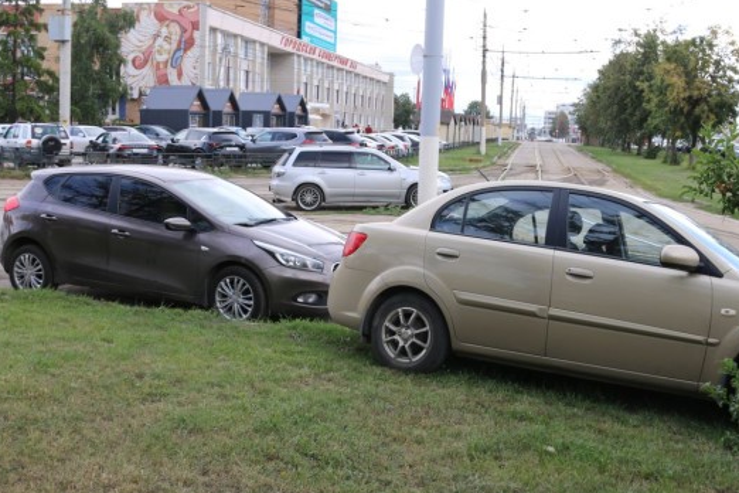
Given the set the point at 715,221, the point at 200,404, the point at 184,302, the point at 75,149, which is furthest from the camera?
the point at 75,149

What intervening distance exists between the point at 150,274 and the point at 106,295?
1188 mm

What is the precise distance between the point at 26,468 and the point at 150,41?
76803 mm

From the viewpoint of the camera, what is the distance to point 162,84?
77981mm

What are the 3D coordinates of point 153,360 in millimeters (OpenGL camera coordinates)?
(-1545, -815, -6578)

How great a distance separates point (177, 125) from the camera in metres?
60.8

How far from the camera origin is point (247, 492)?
429 cm

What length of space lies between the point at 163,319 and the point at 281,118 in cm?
6720

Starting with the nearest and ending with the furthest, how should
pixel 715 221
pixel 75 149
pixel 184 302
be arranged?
pixel 184 302 → pixel 715 221 → pixel 75 149

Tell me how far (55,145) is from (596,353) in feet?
104

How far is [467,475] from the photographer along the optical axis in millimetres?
4638

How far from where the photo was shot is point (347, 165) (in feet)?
75.3

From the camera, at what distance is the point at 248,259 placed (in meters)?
8.90

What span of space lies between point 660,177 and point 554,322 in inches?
1507

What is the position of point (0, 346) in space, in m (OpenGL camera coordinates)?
(-2.74, -0.74, -6.80)

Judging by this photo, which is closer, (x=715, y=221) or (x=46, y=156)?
(x=715, y=221)

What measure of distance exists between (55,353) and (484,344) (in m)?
3.09

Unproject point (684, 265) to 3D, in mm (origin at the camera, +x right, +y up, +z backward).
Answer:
(2030, -124, -6034)

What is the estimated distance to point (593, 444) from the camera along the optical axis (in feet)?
17.2

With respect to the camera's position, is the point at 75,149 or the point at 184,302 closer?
the point at 184,302

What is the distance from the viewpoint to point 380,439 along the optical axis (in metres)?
5.09

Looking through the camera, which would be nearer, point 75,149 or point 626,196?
point 626,196

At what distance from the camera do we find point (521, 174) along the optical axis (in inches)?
1661
